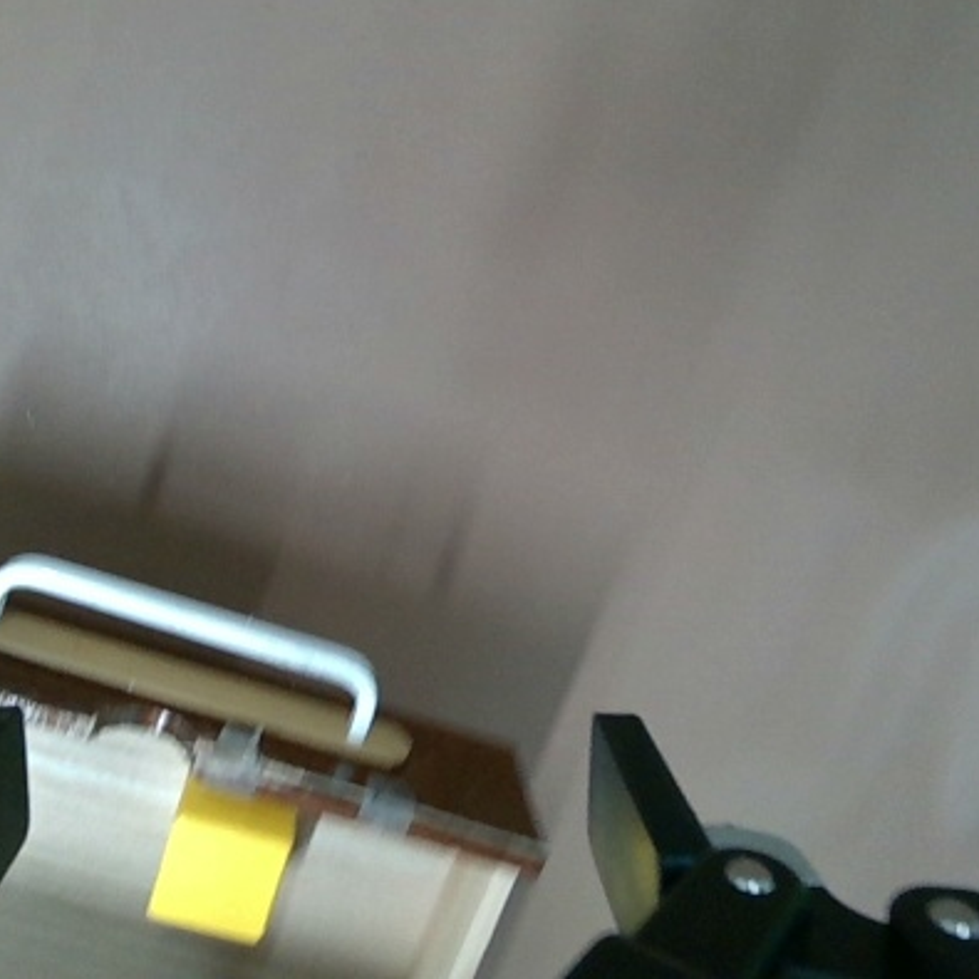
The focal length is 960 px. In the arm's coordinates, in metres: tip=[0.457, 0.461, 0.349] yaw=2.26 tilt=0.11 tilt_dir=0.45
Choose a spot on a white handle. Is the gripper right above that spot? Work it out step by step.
White handle: pixel (288, 650)
Spot straight below the gripper: (371, 349)
Error right in the image: about -0.030 m
Error up in the image: about -0.097 m
Image right, in the arm's axes = (cos(yaw), sin(yaw)) = (cos(2.26), sin(2.26)) = (-0.636, 0.772)
Image up, in the arm's axes = (-sin(yaw), cos(yaw)) = (-0.772, -0.636)
Move = error right * image right + error up * image up = -0.030 * (-0.636, 0.772) + (-0.097) * (-0.772, -0.636) = (0.094, 0.039) m
New position = tip + move = (0.457, 0.461) + (0.094, 0.039) = (0.551, 0.500) m
Distance to move = sqrt(0.094^2 + 0.039^2) = 0.102 m
Lined up (within 0.02 m)? 0.102 >= 0.02, so no
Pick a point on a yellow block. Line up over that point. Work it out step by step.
Yellow block: pixel (229, 843)
Spot straight below the gripper: (371, 349)
Error right in the image: about -0.056 m
Error up in the image: about -0.177 m
Image right, in the arm's axes = (cos(yaw), sin(yaw)) = (cos(2.26), sin(2.26)) = (-0.636, 0.772)
Image up, in the arm's axes = (-sin(yaw), cos(yaw)) = (-0.772, -0.636)
Move = error right * image right + error up * image up = -0.056 * (-0.636, 0.772) + (-0.177) * (-0.772, -0.636) = (0.172, 0.069) m
New position = tip + move = (0.457, 0.461) + (0.172, 0.069) = (0.629, 0.530) m
Distance to move = sqrt(0.172^2 + 0.069^2) = 0.185 m
Lined up to begin with (within 0.02 m)? 0.185 >= 0.02, so no
